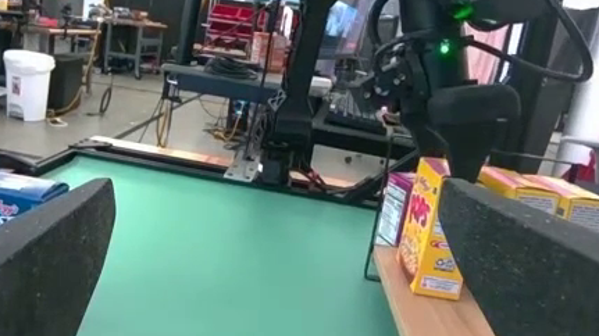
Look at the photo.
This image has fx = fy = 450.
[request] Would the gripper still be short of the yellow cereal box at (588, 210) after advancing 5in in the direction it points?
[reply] yep
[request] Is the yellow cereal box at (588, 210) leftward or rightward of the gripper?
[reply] right
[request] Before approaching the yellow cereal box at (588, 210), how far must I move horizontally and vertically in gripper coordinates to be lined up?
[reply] right 12.2in / down 6.4in
